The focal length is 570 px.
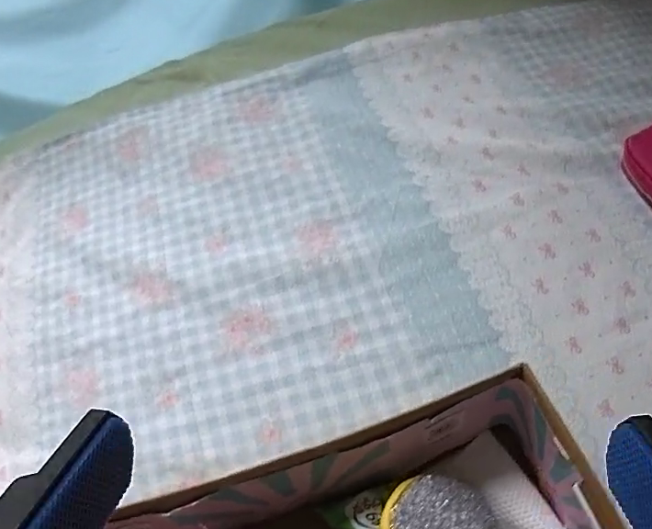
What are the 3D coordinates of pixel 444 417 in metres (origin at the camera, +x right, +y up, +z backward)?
(0.073, -0.096, -0.341)

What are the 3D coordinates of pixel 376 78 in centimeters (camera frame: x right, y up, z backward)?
(5.7, 21.6, -63.3)

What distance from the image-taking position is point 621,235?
0.471 meters

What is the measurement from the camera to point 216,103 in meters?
0.656

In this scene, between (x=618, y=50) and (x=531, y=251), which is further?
(x=618, y=50)

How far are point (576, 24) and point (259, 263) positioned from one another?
508 millimetres

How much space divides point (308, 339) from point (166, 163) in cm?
28.1

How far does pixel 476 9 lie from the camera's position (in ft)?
2.246

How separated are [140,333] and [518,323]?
0.338 meters

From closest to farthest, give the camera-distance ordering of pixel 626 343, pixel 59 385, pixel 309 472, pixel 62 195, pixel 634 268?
pixel 309 472 < pixel 626 343 < pixel 634 268 < pixel 59 385 < pixel 62 195

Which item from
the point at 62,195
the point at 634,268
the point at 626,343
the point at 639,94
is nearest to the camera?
the point at 626,343

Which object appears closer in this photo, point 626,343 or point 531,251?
point 626,343

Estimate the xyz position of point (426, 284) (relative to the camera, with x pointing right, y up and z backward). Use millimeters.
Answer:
(87, -17, -486)

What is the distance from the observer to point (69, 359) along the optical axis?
0.506 m

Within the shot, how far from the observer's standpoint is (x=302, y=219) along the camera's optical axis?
54.6 cm

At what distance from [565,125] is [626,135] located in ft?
0.228

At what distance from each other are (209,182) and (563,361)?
1.292ft

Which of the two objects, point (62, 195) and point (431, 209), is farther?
point (62, 195)

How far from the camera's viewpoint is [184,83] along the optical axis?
703mm

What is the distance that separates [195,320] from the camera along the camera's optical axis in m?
0.505

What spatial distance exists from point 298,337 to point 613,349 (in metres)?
0.266

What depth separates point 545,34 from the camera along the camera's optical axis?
635 millimetres

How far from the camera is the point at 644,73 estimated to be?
1.883 feet
